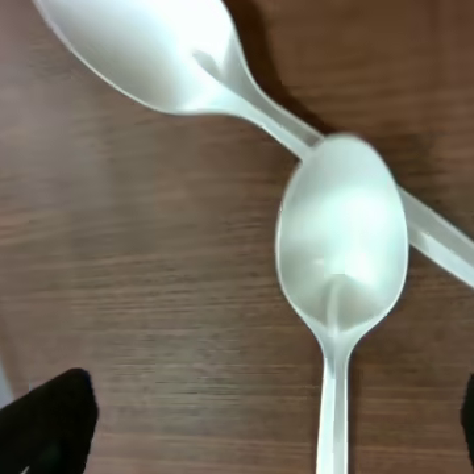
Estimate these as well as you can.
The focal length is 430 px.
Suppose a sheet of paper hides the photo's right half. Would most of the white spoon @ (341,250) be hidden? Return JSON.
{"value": "yes"}

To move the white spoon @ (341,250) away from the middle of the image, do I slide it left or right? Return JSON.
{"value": "right"}

